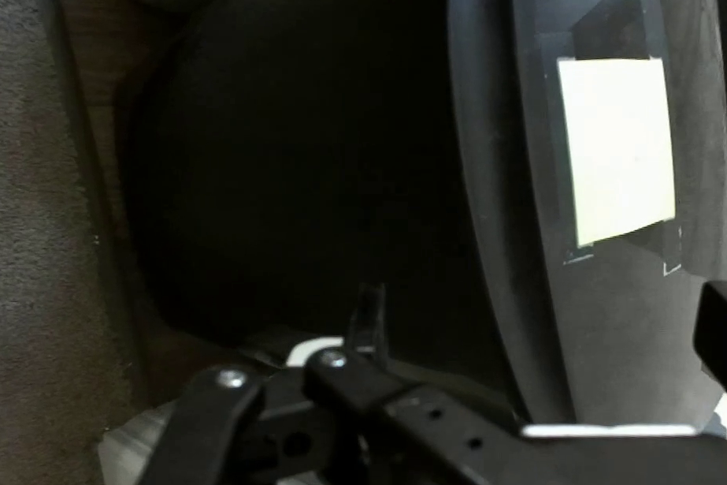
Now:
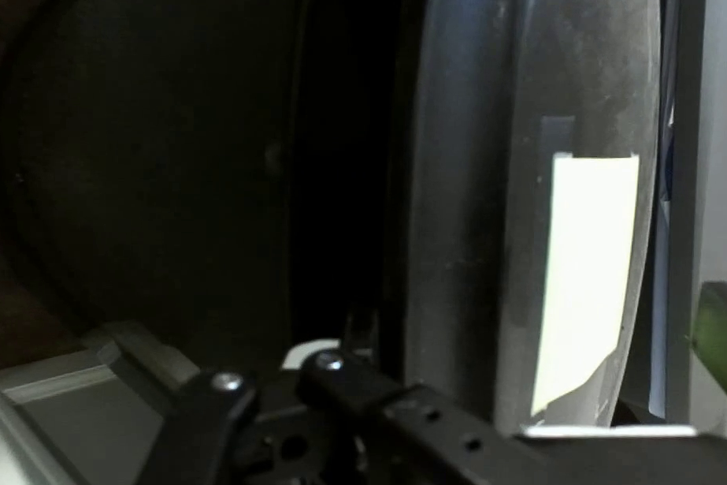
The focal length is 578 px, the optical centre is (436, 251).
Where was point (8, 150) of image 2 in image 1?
[147, 203]
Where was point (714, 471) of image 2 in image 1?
on the gripper
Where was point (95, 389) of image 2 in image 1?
hidden
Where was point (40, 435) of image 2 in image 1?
hidden
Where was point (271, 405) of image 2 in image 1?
on the gripper
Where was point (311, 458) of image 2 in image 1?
on the gripper
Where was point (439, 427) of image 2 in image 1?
on the gripper
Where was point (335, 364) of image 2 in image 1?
on the gripper
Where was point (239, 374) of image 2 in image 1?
on the gripper
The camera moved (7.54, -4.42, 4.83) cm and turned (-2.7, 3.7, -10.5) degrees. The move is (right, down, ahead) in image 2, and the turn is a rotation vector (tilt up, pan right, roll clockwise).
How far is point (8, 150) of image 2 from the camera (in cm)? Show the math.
In image 1: (147, 203)
Lens distortion: small
Without the rotation = (147, 203) rotated by (2.7, -3.7, 10.5) degrees = (113, 116)
Parallax in x = 113 - 8 = 105 px
Pixels from centre = 113 - 436 = -323 px
Depth = (focal length * move right - pixels from centre * move ahead) / parallax = (578 * 7.54 - (-323) * 4.83) / 105 = (4358.12 - (-1560.09)) / 105 = 5918.21 / 105 = 56.4 cm
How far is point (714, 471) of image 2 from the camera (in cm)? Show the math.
In image 1: it moves with the camera, so can't triangulate
Estimated depth ~ 8.8 cm
